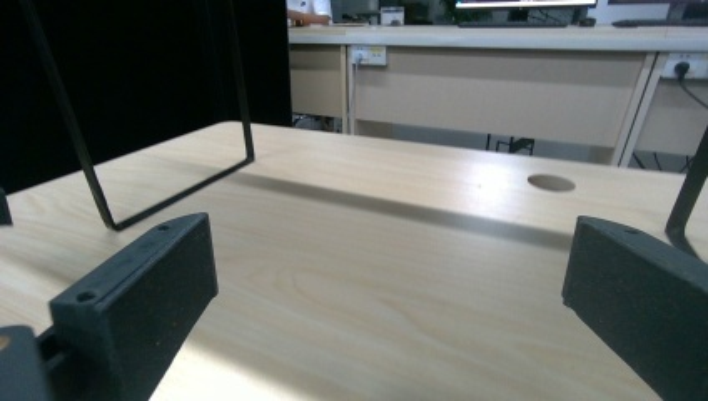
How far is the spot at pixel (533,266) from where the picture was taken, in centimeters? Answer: 29.5 cm
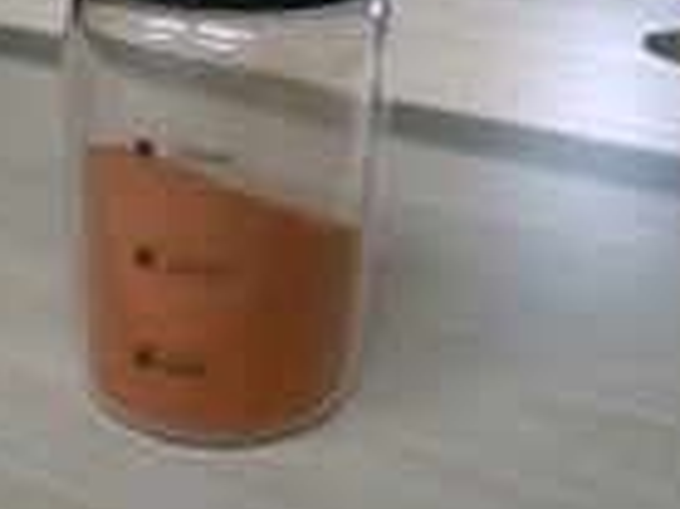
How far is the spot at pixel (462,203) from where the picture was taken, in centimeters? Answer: 32.9 cm
